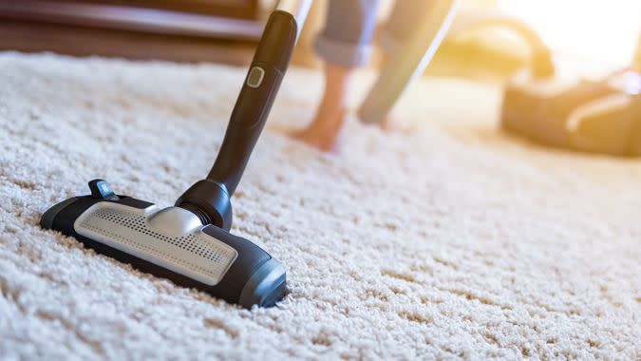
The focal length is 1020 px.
Input: What depth does the camera see the vacuum cleaner wand at <244, 123> at?
Output: It's roughly 116.9 centimetres from the lens.
Input: How far from the camera would you say the silver brush plate is?
Output: 107.1 centimetres.
Input: Now find how far the vacuum cleaner wand at <244, 123> is from the silver brush plate at <159, 237>.
Output: Around 18.0 centimetres.
Input: The spot at pixel <453, 279>: less than 190 centimetres from camera?
Output: yep
Input: Give an estimate of the distance between the spot at pixel <615, 298> and the spot at pixel <223, 177>.
Output: About 50.0 centimetres.
